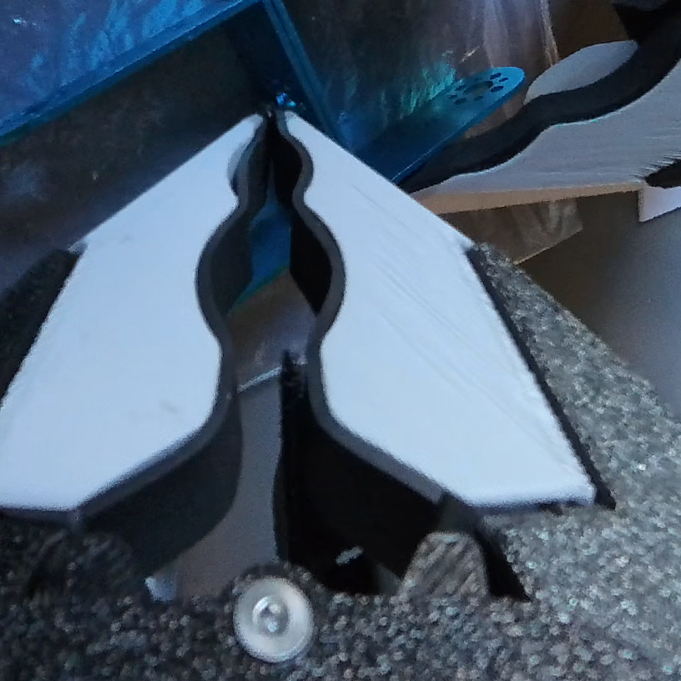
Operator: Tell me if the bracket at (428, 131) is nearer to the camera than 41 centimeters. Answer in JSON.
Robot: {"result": true}
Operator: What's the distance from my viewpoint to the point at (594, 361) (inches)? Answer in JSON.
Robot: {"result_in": 3.3}
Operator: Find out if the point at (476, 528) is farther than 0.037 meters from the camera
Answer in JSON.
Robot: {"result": true}
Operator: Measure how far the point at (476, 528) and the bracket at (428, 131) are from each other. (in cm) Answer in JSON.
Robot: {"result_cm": 12.6}
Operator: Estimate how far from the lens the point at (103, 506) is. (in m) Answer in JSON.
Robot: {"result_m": 0.067}
